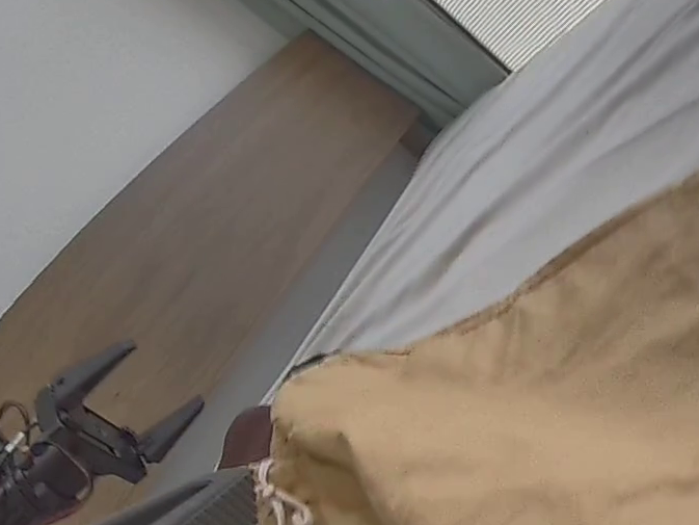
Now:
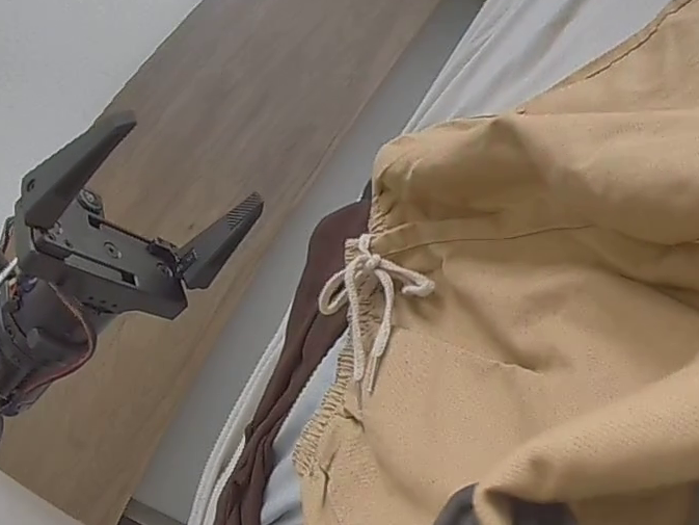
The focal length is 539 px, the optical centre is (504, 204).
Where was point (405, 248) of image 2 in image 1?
[295, 480]
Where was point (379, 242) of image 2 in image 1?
[276, 471]
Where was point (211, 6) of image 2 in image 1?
[150, 177]
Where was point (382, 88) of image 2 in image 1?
[308, 265]
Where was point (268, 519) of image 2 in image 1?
out of view
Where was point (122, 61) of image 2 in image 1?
[62, 221]
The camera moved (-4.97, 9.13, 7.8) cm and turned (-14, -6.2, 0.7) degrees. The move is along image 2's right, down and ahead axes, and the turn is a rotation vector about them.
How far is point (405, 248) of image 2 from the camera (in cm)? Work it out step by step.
Match in image 1: (295, 480)
Lens distortion: too large to triangulate
Depth by eye ≈ 35.7 cm
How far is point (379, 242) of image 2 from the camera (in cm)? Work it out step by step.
Match in image 1: (276, 471)
Lens distortion: too large to triangulate
Depth by eye ≈ 36.4 cm
